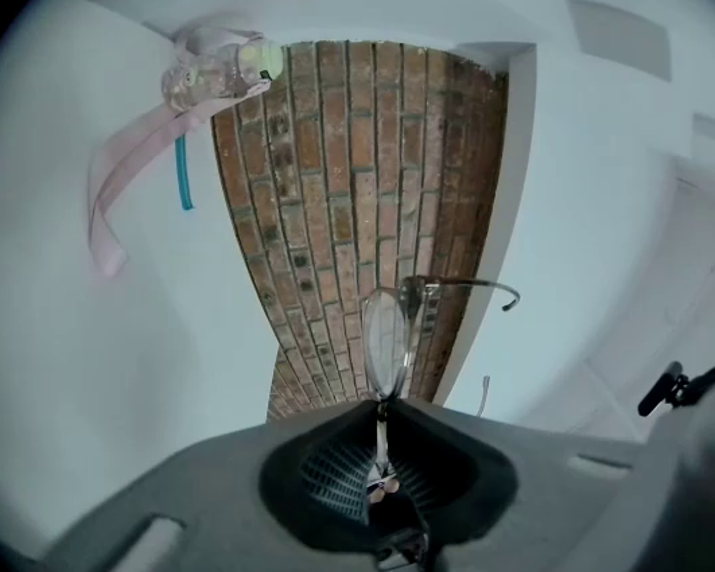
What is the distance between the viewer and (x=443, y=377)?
3.278 feet

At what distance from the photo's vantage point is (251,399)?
43.9 centimetres

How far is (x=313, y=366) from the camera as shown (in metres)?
0.815

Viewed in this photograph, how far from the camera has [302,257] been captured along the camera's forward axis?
21.73 inches

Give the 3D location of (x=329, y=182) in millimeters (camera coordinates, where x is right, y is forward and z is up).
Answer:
(-70, 465, 246)

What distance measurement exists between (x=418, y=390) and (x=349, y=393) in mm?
478

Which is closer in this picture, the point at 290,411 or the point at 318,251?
the point at 318,251

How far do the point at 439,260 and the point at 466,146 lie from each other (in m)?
0.346

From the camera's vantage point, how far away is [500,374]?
87.4cm

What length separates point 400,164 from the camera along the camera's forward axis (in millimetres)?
462

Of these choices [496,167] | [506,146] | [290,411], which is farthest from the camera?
[290,411]

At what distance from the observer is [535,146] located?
304mm

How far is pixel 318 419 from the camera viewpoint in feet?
0.243

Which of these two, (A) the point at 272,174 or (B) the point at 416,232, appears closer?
(A) the point at 272,174

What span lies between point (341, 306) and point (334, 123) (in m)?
0.503

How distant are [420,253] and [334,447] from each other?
1.959 ft

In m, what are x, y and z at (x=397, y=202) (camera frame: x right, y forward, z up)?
(0.102, 0.511, 0.221)

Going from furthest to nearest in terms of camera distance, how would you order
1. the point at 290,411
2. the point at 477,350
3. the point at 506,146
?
the point at 290,411 > the point at 477,350 > the point at 506,146

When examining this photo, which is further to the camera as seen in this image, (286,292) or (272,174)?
(286,292)

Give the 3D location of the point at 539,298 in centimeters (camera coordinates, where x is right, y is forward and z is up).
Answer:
(65.3, 56.7, -3.0)

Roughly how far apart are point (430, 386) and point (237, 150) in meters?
1.426

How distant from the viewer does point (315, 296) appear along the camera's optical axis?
0.625 metres
